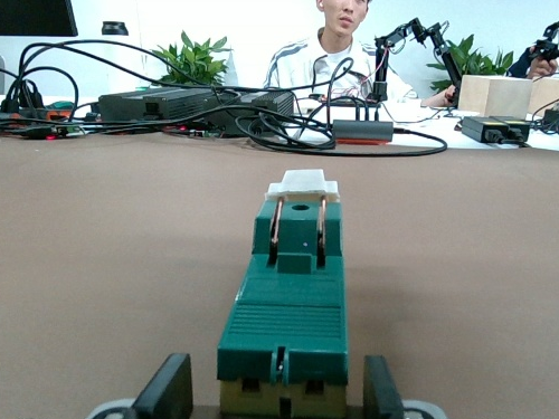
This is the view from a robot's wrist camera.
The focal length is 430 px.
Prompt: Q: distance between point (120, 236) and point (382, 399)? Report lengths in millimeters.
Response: Approximately 236 millimeters.

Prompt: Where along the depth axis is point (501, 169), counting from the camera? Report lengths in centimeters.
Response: I'd say 49.7 centimeters.

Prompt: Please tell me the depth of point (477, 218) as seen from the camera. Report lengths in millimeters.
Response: Approximately 337 millimeters.

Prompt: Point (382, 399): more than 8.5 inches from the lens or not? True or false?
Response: false

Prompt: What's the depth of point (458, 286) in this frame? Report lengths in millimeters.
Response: It's roughly 232 millimeters from the lens.

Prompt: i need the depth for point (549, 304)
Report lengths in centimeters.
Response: About 21.2 centimeters.

